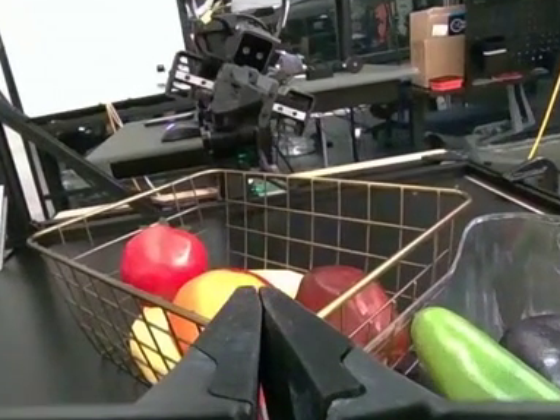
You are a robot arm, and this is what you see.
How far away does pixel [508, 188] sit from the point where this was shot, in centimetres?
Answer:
71.2 centimetres
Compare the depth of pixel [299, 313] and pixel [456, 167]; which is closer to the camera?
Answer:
Pixel [299, 313]
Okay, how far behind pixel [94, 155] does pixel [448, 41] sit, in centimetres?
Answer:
138.0 centimetres
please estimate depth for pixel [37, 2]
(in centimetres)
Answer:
305.1 centimetres
